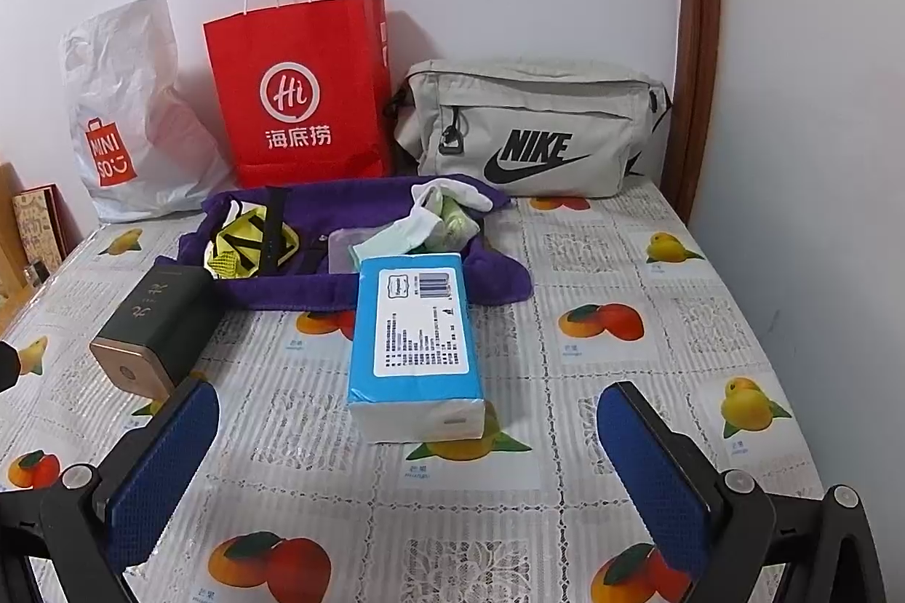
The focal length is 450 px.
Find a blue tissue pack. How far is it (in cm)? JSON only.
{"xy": [413, 388], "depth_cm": 28.2}
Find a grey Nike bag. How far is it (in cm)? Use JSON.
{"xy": [530, 128], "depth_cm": 54.2}
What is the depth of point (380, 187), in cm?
58.2
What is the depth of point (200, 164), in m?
0.599
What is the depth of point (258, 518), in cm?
25.6
